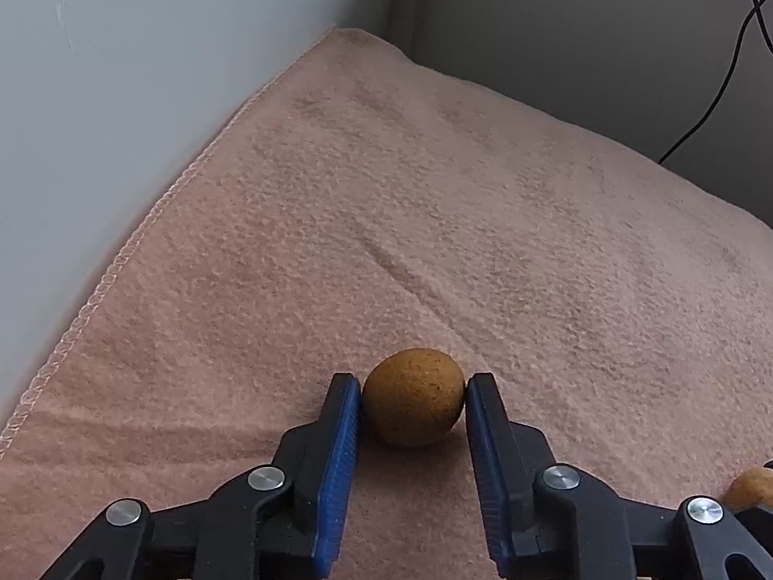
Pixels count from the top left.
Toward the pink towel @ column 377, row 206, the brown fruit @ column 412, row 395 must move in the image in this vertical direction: up.
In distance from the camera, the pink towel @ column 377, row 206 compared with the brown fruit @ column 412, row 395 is farther.
